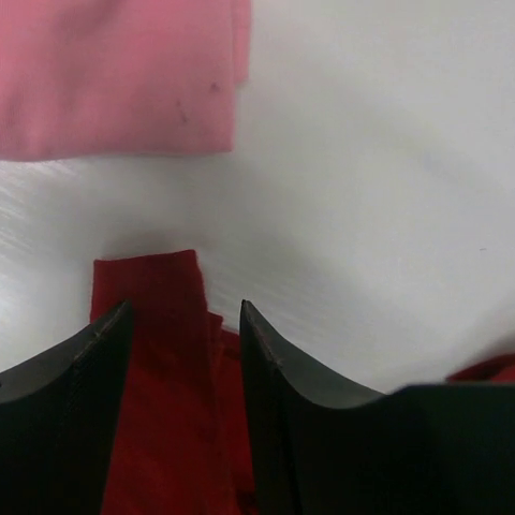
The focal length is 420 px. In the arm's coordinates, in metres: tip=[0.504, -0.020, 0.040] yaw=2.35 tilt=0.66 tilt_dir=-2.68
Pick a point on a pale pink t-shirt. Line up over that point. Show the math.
Pale pink t-shirt: at (52, 75)
Where the gripper would land: (174, 291)
Offset right in the image ≈ -0.038 m
Offset up in the image ≈ 0.074 m
Image right, in the arm's axes = (cos(yaw), sin(yaw)) = (cos(2.35), sin(2.35)) = (-0.703, 0.711)
Image up, in the arm's axes = (-sin(yaw), cos(yaw)) = (-0.711, -0.703)
Move = offset right × image right + offset up × image up = -0.038 × (-0.703, 0.711) + 0.074 × (-0.711, -0.703) = (-0.026, -0.079) m
Goal = tip + move = (0.504, -0.020) + (-0.026, -0.079) = (0.478, -0.099) m
Length of the move = √((-0.026)² + (-0.079)²) = 0.083 m
Lined up before the move (within 0.02 m)? 0.083 ≥ 0.02, so no
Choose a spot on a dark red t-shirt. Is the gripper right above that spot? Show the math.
Dark red t-shirt: at (163, 376)
Where the gripper would land: (174, 291)
Offset right in the image ≈ -0.005 m
Offset up in the image ≈ -0.036 m
Image right, in the arm's axes = (cos(yaw), sin(yaw)) = (cos(2.35), sin(2.35)) = (-0.703, 0.711)
Image up, in the arm's axes = (-sin(yaw), cos(yaw)) = (-0.711, -0.703)
Move = offset right × image right + offset up × image up = -0.005 × (-0.703, 0.711) + (-0.036) × (-0.711, -0.703) = (0.029, 0.022) m
Goal = tip + move = (0.504, -0.020) + (0.029, 0.022) = (0.533, 0.002) m
Length of the move = √(0.029² + 0.022²) = 0.036 m
Lined up (within 0.02 m)? 0.036 ≥ 0.02, so no
